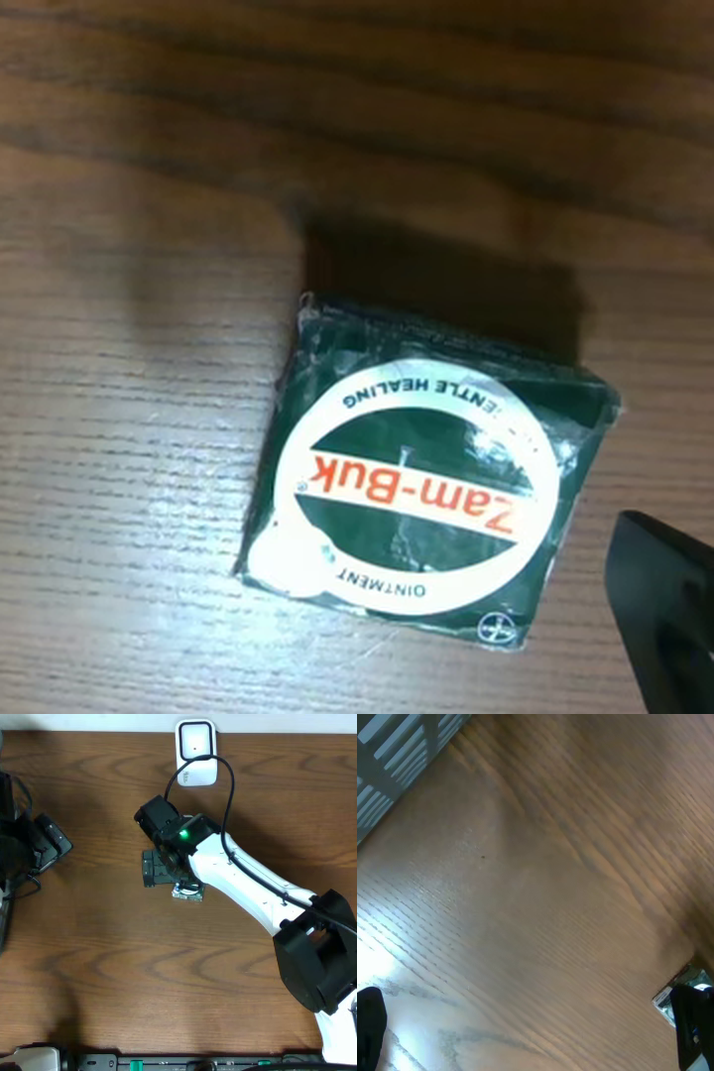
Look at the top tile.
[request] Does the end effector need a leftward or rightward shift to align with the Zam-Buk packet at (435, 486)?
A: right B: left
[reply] A: right
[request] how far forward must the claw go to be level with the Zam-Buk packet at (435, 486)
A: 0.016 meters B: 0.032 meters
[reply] B: 0.032 meters
